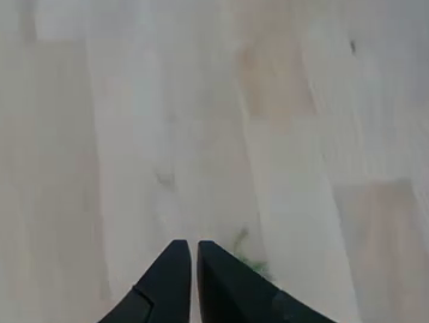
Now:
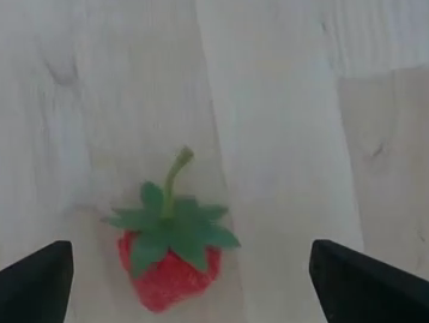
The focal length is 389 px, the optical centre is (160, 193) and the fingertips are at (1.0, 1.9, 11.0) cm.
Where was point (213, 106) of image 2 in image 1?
[258, 202]
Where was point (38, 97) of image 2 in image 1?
[150, 192]
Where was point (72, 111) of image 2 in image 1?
[171, 201]
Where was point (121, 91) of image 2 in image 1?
[201, 191]
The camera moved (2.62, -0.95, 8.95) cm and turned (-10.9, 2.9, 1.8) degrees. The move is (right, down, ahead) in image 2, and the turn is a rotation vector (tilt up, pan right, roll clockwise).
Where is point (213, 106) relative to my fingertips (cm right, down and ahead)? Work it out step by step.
Match in image 1: (258, 202)
Lens distortion: small
Corrected for the turn = (258, 202) rotated by (10.9, -2.9, -1.8) degrees = (238, 125)
Shift in x = 238 - 213 = 25 px
Pixels from centre = 238 - 160 = 78 px
Depth = (focal length × move right - pixels from centre × move ahead) / shift = (389 × 2.62 - 78 × 8.95) / 25 = (1019.18 - 698.1) / 25 = 321.08 / 25 = 12.8 cm
Right of the camera = (x - centre x) × depth / focal length = (213 - 160) × 12.8 / 389 = 1.7 cm
Down from the camera = (y - centre y) × depth / focal length = (106 - 193) × 12.8 / 389 = -2.9 cm
Offset = (right, down, depth) - fingertips = (1.7, -2.9, 12.8) - (1.0, 1.9, 11.0) = (0.7, -4.8, 1.8) cm
If I closed now, would that point be between the fingertips? no
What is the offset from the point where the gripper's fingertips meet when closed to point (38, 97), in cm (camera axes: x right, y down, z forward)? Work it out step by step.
Match in image 1: (150, 192)
Lens distortion: small
Corrected for the turn = (150, 192) rotated by (10.9, -2.9, -1.8) degrees = (129, 118)
Shift in x = 129 - 38 = 91 px
Pixels from centre = 129 - 160 = -31 px
Depth = (focal length × move right - pixels from centre × move ahead) / shift = (389 × 2.62 - (-31) × 8.95) / 91 = (1019.18 - (-277.45)) / 91 = 1296.63 / 91 = 14.2 cm
Right of the camera = (x - centre x) × depth / focal length = (38 - 160) × 14.2 / 389 = -4.5 cm
Down from the camera = (y - centre y) × depth / focal length = (97 - 193) × 14.2 / 389 = -3.5 cm
Offset = (right, down, depth) - fingertips = (-4.5, -3.5, 14.2) - (1.0, 1.9, 11.0) = (-5.5, -5.4, 3.2) cm
If I closed now, would that point be between the fingertips? no
